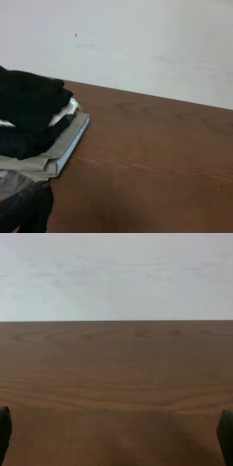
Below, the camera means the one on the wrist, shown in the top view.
Could you check if the surface at <166, 196> is closer to the camera than 10 inches? Write 1 for yes and 0 for no.
=> 0
What's the depth of the white wall at <202, 58> in this frame?
=> 25.9 inches
How far does the surface at <123, 67> lie from the point of view of this shot?
=> 28.7 inches
the depth at the surface at <132, 207>?
=> 16.7 inches
